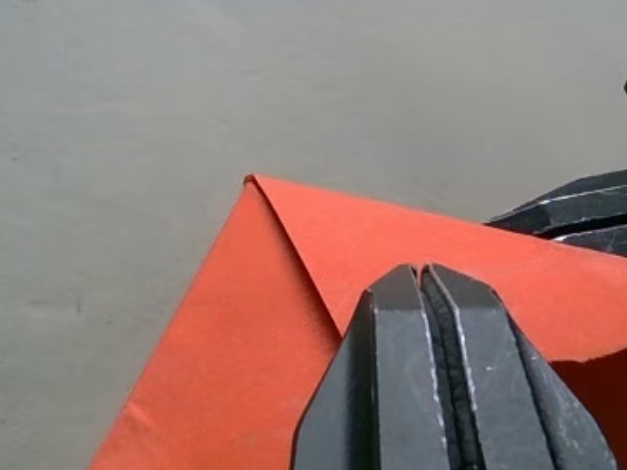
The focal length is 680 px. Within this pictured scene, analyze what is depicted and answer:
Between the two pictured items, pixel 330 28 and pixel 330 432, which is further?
pixel 330 28

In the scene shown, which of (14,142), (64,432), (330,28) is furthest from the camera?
(330,28)

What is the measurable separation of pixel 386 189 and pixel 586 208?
0.056m

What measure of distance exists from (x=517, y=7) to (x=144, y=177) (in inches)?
7.82

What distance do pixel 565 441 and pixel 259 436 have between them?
4.2cm

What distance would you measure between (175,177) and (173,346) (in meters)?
0.045

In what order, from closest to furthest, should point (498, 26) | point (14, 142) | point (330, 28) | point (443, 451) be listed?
1. point (443, 451)
2. point (14, 142)
3. point (330, 28)
4. point (498, 26)

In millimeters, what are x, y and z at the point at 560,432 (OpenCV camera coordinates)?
(23, 19, 62)

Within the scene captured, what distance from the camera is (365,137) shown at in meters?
0.178

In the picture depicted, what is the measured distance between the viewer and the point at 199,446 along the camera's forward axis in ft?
0.295

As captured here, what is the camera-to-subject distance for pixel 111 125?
140 millimetres

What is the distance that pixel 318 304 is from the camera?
0.346 ft

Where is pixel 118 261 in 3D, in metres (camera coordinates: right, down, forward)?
(-0.034, 0.005, 0.123)

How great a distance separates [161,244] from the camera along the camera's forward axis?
12.9 centimetres

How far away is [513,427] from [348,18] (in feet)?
0.547

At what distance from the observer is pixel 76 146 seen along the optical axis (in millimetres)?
133

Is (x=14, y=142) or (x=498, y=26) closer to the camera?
(x=14, y=142)

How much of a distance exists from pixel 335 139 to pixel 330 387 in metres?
0.111

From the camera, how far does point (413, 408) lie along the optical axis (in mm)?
63

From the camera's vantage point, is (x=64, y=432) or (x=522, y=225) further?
(x=522, y=225)

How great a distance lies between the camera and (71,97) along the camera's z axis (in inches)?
5.49

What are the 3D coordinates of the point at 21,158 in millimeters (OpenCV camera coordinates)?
(-52, -14, 126)

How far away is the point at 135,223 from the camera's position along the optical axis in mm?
129
